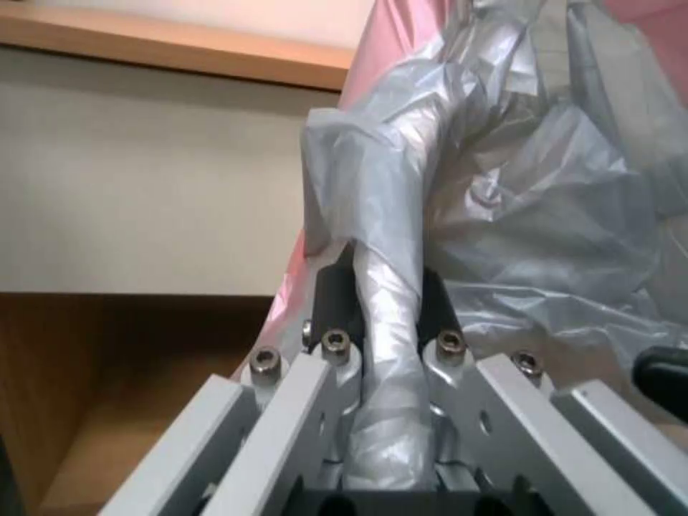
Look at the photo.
Query: what is distance of the spot at pixel (x=33, y=27) to the camera
Round it.
Result: It's 19 cm away.
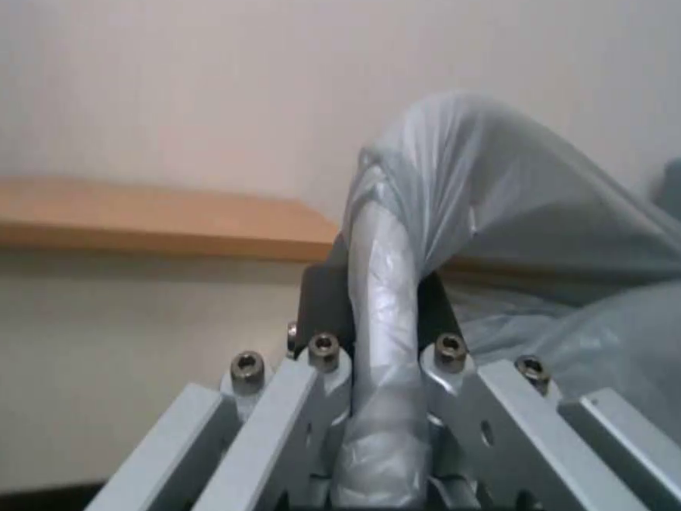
Query: what is distance of the spot at pixel (x=229, y=153) to the camera
Round it.
Result: It's 61 cm away.
